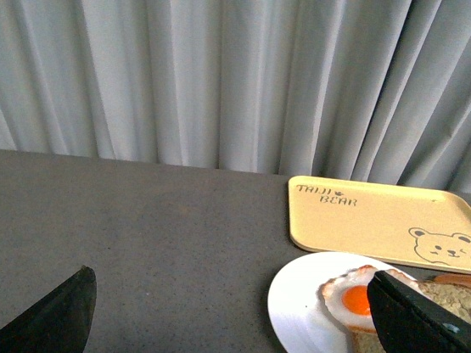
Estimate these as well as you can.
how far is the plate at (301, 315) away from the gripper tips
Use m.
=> 0.322 m.
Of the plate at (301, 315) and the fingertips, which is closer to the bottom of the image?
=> The plate at (301, 315).
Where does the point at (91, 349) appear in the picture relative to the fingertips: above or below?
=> Below.
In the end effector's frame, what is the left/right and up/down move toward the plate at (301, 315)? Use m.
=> Right by 0.109 m, down by 0.230 m.
